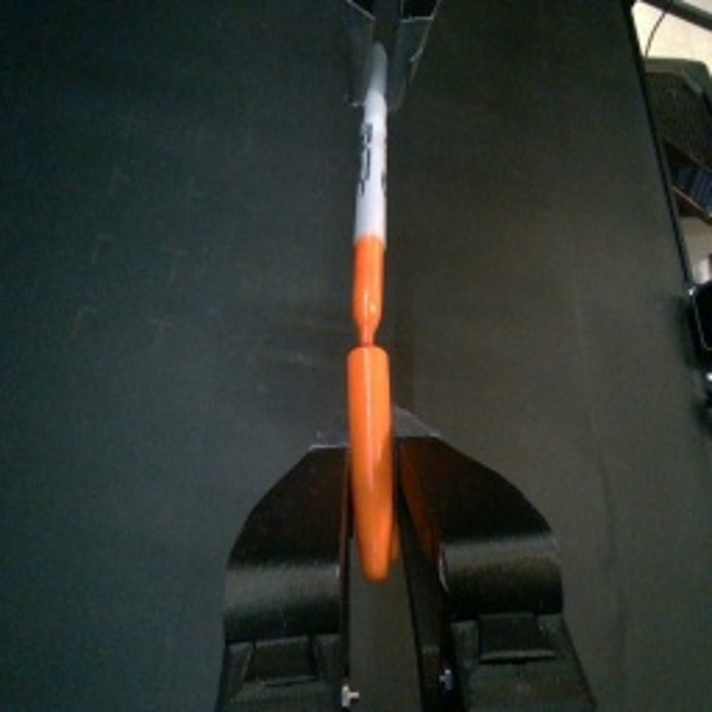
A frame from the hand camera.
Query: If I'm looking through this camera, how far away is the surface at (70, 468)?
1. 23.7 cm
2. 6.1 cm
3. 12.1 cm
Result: 1. 23.7 cm
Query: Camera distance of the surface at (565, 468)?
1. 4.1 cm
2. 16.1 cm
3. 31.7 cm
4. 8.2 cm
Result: 3. 31.7 cm
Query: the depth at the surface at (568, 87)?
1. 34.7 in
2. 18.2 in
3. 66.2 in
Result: 2. 18.2 in
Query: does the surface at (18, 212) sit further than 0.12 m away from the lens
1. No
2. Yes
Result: 2. Yes
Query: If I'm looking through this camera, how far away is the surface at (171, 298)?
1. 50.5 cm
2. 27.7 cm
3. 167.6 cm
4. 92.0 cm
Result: 2. 27.7 cm
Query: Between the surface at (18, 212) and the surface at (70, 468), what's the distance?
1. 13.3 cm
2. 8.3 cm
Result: 1. 13.3 cm
